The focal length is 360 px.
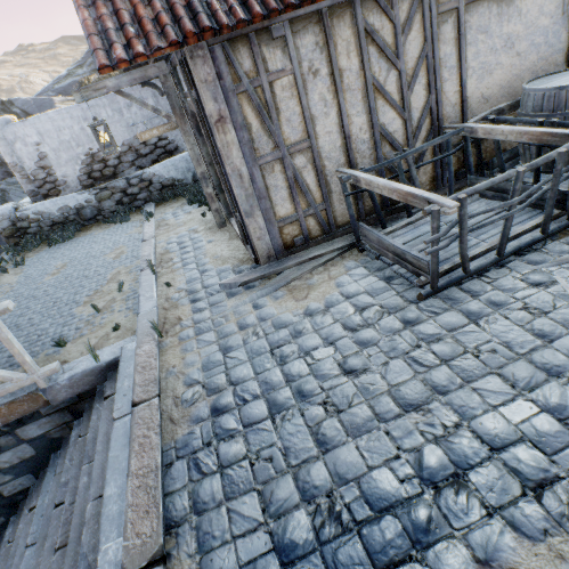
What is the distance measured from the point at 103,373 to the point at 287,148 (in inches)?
143

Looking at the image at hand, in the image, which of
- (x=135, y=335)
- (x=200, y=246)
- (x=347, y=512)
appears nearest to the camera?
(x=347, y=512)

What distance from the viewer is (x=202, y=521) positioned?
2.65 metres

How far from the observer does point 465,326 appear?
346 centimetres

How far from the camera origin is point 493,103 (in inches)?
204

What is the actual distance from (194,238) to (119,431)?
4.14 meters

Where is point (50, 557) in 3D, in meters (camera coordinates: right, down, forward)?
(-2.16, 2.49, 3.46)

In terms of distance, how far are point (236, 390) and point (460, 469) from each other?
188cm

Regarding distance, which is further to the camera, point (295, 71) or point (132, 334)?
point (132, 334)

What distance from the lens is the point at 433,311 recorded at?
371cm

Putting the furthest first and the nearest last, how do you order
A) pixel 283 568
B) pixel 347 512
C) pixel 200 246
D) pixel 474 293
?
pixel 200 246 > pixel 474 293 > pixel 347 512 > pixel 283 568

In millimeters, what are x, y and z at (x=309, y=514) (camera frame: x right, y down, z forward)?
(151, 1476, 2518)

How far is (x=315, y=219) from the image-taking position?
16.8ft

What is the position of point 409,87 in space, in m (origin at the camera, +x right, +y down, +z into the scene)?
(1.62, -2.58, 4.65)

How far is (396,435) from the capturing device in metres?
2.81

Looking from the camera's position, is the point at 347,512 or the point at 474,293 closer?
the point at 347,512

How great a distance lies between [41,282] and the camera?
7.23 m

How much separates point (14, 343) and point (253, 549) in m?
3.38

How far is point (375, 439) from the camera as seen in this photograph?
2816 mm

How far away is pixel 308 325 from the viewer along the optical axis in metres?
4.02

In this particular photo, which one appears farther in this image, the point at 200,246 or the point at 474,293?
the point at 200,246

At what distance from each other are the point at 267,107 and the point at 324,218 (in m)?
1.70

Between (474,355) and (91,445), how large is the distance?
3846 millimetres
